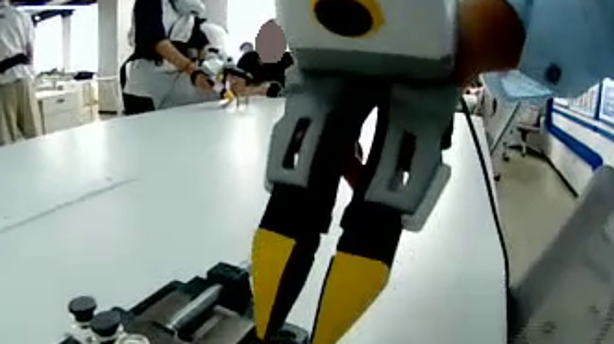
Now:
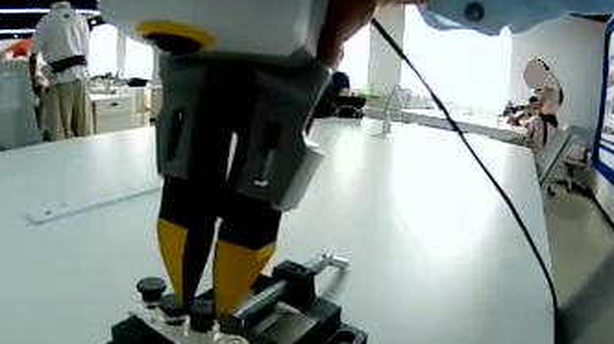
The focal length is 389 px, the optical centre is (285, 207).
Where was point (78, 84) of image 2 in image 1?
[20, 83]
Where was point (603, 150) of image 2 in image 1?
[556, 114]
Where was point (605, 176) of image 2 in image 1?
[559, 139]
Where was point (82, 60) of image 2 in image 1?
[24, 58]
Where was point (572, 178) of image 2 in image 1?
[526, 142]
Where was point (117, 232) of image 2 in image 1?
[60, 242]
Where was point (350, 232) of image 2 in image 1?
hidden
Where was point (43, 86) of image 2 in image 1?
out of view
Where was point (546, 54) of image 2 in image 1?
hidden
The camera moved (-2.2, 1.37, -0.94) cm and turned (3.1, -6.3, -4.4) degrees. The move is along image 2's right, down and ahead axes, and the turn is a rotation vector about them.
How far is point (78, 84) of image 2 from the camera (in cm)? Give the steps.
Match in image 1: (20, 83)
Lens distortion: too large to triangulate
Estimated depth ≈ 252.7 cm
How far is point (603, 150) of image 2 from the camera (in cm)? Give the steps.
Match in image 1: (556, 114)
Lens distortion: too large to triangulate
Estimated depth ≈ 348.5 cm
